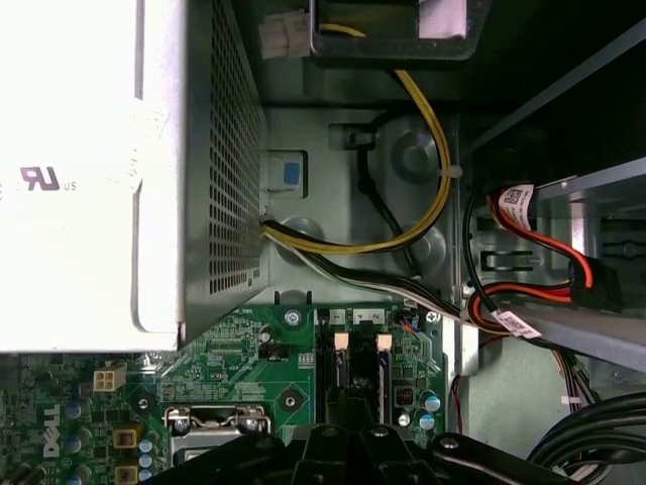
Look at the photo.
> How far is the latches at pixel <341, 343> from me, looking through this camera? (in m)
0.19 meters.
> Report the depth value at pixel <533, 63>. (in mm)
158 millimeters.
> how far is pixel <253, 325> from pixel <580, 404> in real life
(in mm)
155 millimeters.
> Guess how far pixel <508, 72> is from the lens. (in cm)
17 centimeters.
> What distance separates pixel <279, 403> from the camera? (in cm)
21 centimeters.
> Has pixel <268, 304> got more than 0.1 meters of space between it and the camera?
Yes.
